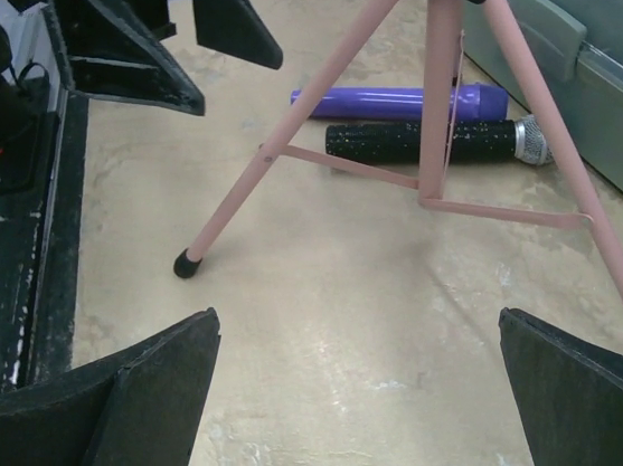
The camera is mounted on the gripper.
### To get the black microphone at [504, 141] closer to the gripper, should someone slide it right or left in the camera image?
left

### To decrease the gap between the purple microphone at [349, 103] and the black microphone at [504, 141] by moving only the purple microphone at [349, 103], do I sweep it left or right in the image?
right

